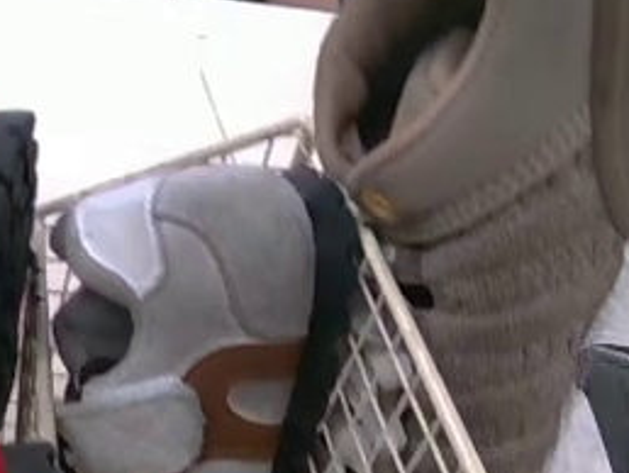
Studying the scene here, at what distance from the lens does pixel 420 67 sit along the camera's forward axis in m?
0.22

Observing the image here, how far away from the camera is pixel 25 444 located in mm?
174

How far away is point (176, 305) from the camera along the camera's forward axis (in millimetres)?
200

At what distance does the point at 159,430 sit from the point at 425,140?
0.09 m

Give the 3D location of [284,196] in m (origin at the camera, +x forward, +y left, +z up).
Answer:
(0.203, 0.007, 0.008)

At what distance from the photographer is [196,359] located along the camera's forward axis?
0.674 ft

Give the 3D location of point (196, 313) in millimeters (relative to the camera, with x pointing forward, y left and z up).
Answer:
(202, 26, -16)

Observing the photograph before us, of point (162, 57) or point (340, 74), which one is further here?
point (162, 57)

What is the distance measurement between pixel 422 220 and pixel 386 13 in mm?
55

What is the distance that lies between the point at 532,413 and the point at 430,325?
0.099ft

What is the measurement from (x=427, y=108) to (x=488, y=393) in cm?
6.4

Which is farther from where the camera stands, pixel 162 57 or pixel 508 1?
pixel 162 57

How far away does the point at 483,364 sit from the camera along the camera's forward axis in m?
0.21

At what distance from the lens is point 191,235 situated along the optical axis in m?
0.20

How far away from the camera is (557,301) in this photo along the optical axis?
0.651ft

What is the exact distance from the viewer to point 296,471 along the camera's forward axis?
8.86 inches

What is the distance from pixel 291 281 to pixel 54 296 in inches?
2.40

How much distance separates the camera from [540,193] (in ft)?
0.61

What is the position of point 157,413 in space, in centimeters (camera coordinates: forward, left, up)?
(20.7, 3.5, -3.9)

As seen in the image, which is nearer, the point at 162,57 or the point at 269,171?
the point at 269,171

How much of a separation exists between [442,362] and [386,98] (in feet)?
0.21
